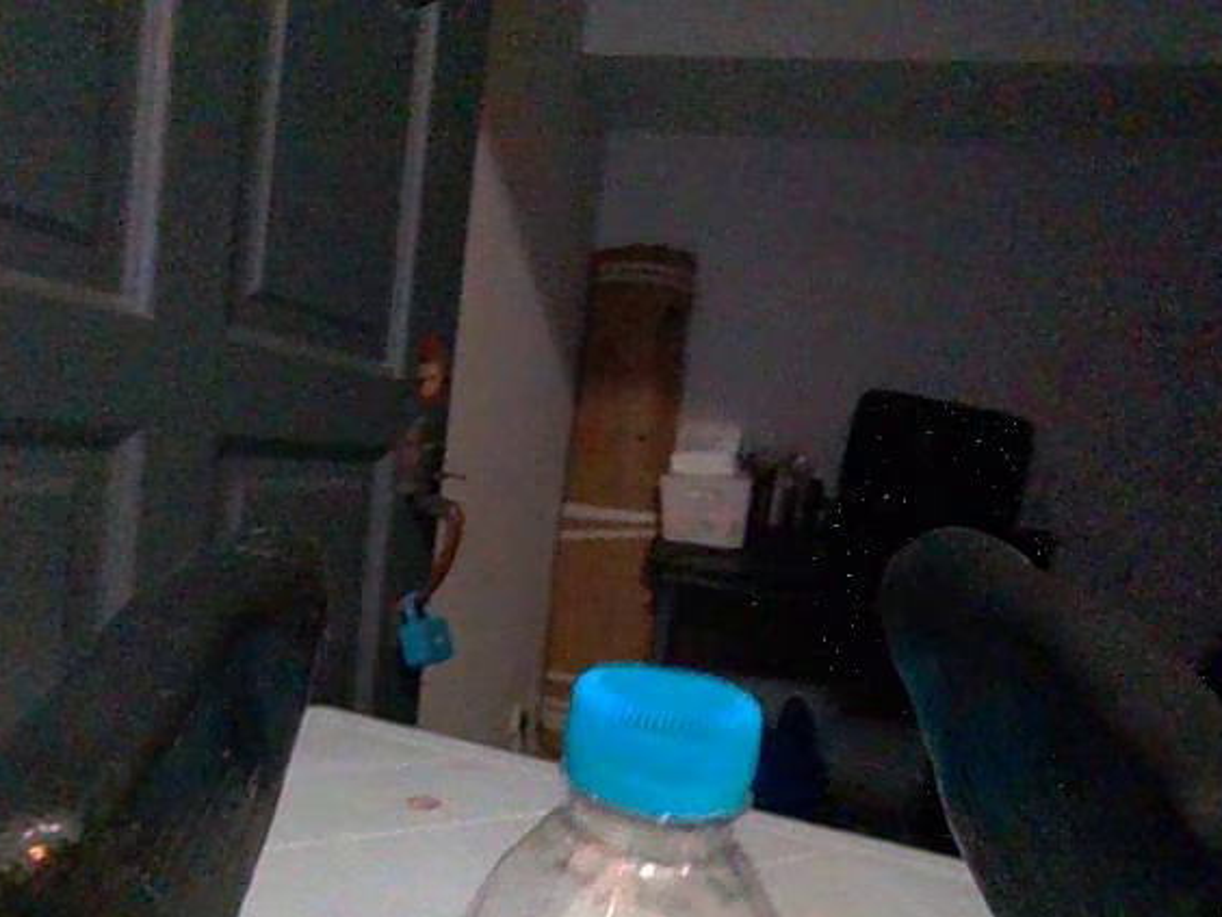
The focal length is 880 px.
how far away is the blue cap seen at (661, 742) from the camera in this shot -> Approximately 0.12 m.
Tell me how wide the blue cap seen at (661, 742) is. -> Approximately 0.03 m.
